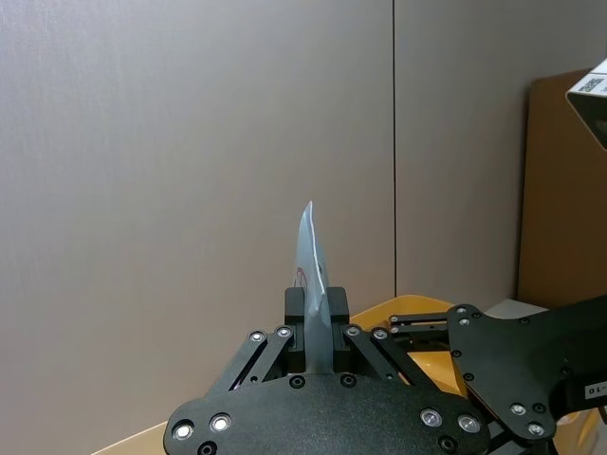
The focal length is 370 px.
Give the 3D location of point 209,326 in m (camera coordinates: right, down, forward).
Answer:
(-0.110, 0.115, 0.438)

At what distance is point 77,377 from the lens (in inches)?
14.14

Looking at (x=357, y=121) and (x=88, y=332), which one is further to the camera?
(x=357, y=121)

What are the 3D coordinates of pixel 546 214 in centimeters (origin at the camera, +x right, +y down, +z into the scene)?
(54.7, -3.2, 82.8)

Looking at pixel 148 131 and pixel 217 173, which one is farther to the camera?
pixel 217 173

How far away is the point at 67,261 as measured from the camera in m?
0.34

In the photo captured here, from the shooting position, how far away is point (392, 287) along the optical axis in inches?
25.09

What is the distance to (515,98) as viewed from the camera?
0.80 m

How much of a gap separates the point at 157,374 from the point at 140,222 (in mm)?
170

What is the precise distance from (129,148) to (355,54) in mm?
333

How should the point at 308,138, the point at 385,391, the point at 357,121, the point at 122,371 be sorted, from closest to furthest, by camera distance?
1. the point at 385,391
2. the point at 122,371
3. the point at 308,138
4. the point at 357,121

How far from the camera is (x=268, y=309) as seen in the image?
488 mm

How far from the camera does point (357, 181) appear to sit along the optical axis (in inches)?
21.81

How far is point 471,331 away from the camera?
210 mm

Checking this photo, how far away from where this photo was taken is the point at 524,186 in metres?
0.86

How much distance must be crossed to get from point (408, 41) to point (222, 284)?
0.46 metres

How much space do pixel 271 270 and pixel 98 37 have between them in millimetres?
307
